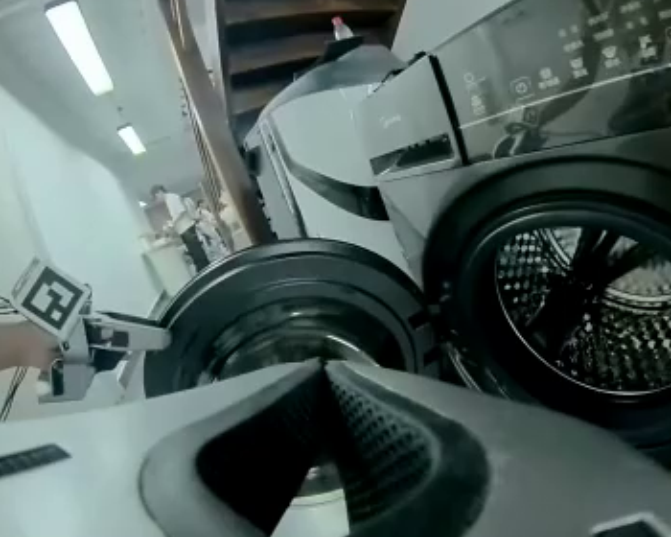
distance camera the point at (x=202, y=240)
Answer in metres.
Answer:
Its depth is about 3.937 m.
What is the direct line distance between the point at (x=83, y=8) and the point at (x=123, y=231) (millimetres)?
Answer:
About 2587 mm apart.
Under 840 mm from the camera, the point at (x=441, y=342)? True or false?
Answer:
True
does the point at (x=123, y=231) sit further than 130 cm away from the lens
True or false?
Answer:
True
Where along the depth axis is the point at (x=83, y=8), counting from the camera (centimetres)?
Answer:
About 113.0 cm from the camera.
